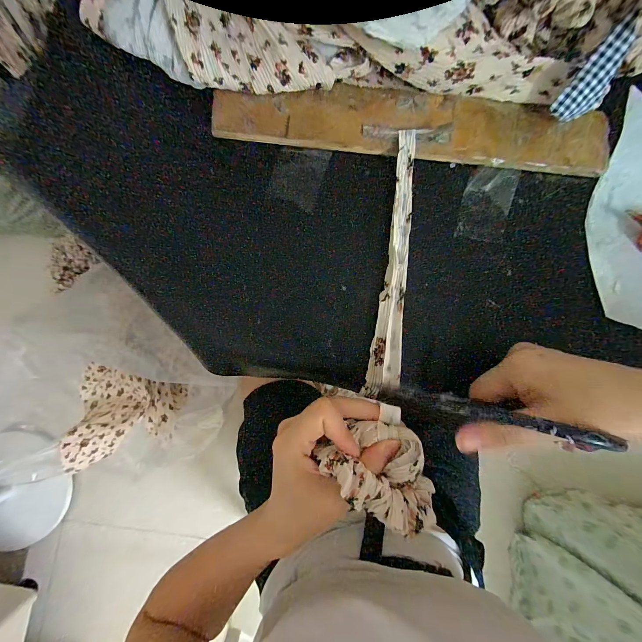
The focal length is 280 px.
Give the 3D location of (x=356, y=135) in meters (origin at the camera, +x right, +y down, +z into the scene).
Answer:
(0.033, -0.169, 0.257)

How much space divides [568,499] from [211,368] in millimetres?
1266

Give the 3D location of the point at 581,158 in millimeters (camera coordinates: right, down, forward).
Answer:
(245, -153, 266)

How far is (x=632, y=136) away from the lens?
0.267 metres

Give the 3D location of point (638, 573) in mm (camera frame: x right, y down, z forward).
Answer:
(746, 593, 663)

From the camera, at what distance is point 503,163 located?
0.263 m

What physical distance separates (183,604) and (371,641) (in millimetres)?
180

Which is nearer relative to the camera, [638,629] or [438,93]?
[438,93]

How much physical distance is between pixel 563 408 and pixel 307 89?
0.320 meters

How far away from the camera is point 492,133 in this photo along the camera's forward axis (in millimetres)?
262

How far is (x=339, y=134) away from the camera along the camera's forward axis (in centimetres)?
25.7

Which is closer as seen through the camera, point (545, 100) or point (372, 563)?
point (545, 100)

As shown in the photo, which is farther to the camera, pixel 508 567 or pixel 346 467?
pixel 508 567

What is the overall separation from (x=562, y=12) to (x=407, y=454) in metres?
0.360

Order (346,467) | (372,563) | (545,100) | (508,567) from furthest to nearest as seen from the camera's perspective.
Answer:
(508,567)
(372,563)
(545,100)
(346,467)

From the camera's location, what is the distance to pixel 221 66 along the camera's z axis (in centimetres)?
23.3

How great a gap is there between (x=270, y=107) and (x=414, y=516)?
0.352 metres

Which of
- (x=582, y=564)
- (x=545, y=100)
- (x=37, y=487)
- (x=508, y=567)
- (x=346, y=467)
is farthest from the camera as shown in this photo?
(x=508, y=567)

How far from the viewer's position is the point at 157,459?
0.672 meters

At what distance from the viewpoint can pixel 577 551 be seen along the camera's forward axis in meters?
0.789

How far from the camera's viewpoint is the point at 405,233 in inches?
9.69

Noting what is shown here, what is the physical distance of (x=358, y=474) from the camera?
0.195 m

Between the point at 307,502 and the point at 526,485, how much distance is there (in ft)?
4.274
